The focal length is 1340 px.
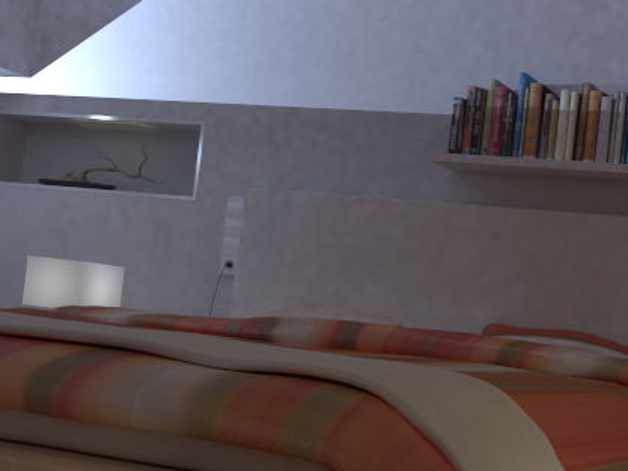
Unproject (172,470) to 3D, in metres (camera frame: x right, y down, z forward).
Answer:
(-0.17, 0.29, 1.64)

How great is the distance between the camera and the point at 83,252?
5202 millimetres

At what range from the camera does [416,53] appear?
15.4 feet

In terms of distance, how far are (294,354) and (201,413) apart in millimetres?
410

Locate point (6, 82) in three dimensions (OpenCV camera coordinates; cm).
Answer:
(-122, -61, 543)

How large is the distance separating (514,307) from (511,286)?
0.07 m

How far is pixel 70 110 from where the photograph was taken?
17.4 ft

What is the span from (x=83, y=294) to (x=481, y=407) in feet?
9.62

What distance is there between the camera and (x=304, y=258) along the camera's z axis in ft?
15.4

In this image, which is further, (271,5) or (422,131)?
(271,5)

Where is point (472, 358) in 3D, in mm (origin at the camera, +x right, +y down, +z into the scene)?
(399, 311, 3341)

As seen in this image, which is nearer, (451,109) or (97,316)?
(97,316)

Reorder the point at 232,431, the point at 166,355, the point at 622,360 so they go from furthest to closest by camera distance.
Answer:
the point at 622,360, the point at 166,355, the point at 232,431

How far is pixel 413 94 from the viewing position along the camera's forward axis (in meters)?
4.69

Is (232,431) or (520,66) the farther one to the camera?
(520,66)

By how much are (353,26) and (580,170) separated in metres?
1.08

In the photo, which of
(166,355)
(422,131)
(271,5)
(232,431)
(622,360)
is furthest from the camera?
(271,5)

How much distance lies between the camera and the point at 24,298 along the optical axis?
463 centimetres

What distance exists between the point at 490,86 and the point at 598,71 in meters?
0.37

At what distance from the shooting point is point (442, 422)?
162 cm

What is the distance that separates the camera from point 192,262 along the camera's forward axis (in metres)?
5.00

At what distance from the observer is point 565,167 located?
4.21 meters

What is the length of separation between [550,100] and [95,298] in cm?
168
